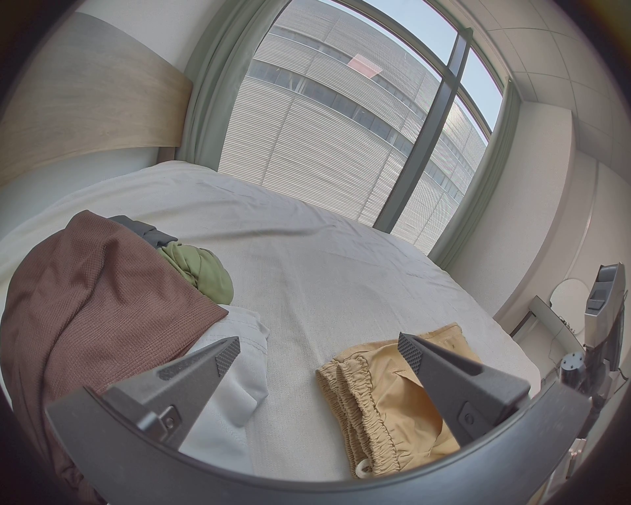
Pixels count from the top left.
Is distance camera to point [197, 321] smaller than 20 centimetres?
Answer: Yes
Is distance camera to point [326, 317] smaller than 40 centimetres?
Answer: Yes
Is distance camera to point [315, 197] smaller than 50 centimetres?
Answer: No
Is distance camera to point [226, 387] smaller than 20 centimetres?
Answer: Yes
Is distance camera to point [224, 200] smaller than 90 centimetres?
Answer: Yes
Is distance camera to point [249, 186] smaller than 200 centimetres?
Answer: Yes
